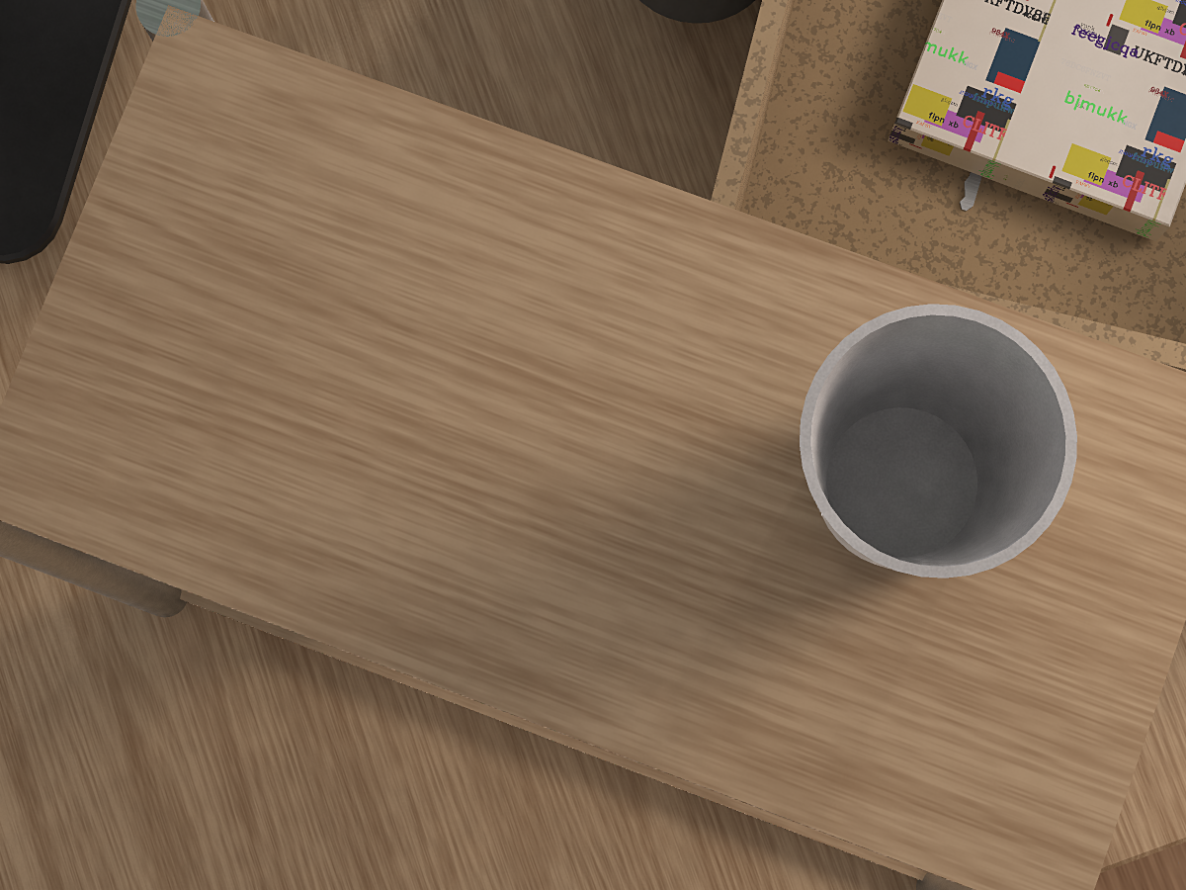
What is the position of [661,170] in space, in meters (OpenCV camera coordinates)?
(0.031, -0.122, 1.033)

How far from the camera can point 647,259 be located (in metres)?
0.71

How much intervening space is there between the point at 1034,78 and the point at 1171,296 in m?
0.11

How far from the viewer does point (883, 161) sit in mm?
1028

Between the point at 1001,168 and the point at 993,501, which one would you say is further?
the point at 1001,168

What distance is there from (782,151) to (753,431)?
0.36 meters

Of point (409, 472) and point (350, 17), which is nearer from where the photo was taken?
point (409, 472)

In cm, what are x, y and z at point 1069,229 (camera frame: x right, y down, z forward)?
(21.0, -9.5, 102.2)

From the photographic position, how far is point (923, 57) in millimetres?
1003

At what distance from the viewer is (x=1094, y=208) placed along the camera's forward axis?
100.5 centimetres

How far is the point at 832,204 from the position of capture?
102.6 cm

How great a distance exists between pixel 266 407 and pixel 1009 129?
1.392 ft

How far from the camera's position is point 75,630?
100.6 centimetres

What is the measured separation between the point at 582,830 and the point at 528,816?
0.94 inches

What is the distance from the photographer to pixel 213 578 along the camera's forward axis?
695 millimetres

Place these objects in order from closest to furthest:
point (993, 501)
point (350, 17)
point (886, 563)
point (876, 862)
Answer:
point (886, 563)
point (993, 501)
point (876, 862)
point (350, 17)

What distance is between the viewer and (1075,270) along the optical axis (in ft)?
3.35
